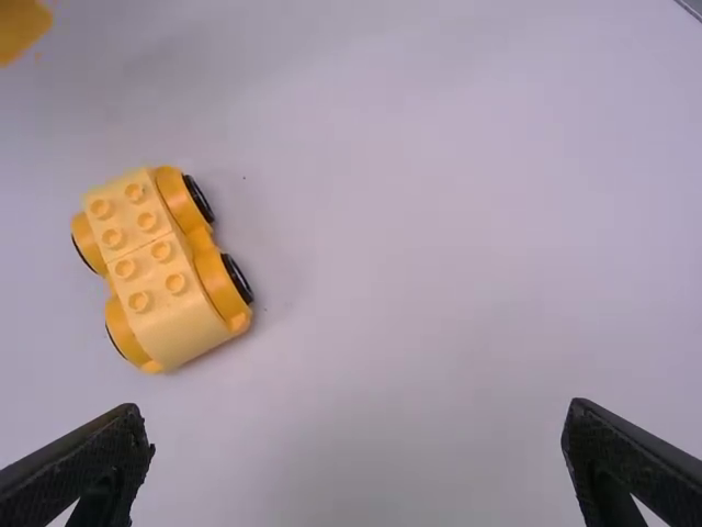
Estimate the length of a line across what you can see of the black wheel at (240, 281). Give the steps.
Physical span ≈ 2.5 cm
Opposite edges: (224, 254), (252, 302)
Apparent span = √((252 - 224)² + (302 - 254)²) = 56 px
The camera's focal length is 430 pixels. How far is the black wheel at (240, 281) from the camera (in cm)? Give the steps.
Depth = focal length · physical span / apparent span = 430 · 2.5 / 56 = 19.2 cm
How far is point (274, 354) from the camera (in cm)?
20.5
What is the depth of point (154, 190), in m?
0.190
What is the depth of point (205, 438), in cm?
19.4
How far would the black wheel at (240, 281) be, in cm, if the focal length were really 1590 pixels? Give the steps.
Depth = focal length · physical span / apparent span = 1590 · 2.5 / 56 = 71.0 cm
